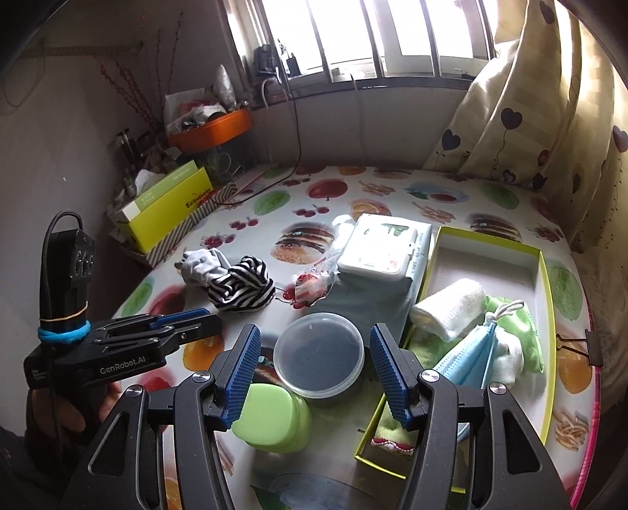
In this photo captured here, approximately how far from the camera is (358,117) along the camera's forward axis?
0.524 m

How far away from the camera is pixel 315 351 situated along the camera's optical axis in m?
0.175

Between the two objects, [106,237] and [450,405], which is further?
[106,237]

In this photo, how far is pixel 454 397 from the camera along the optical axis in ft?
0.200

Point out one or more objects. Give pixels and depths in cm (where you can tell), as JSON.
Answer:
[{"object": "striped cloth", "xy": [243, 288], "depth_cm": 29.0}, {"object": "binder clip", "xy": [594, 348]}, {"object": "white rolled towel", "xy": [451, 308], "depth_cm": 17.9}, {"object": "yellow-green box", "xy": [544, 314]}, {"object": "lidded plastic tub", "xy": [319, 355], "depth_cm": 17.2}, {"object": "sock", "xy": [202, 265], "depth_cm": 33.0}]

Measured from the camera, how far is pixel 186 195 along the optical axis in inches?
22.10

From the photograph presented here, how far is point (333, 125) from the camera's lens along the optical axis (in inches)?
22.35

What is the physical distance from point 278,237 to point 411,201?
9.64 inches

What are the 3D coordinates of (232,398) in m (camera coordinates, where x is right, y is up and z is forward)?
(-0.029, -0.046, 0.072)

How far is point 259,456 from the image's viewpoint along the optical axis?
165 millimetres

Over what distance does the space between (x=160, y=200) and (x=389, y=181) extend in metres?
0.543

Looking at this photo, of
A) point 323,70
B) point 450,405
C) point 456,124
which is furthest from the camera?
point 323,70

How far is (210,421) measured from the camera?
0.201 feet

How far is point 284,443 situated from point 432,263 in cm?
23.5

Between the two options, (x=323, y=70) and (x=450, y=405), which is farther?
(x=323, y=70)

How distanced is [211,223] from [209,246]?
0.304ft

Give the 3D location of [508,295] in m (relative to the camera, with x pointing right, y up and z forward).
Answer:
(0.229, -0.035, 0.215)

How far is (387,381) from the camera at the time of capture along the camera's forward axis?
0.284 ft
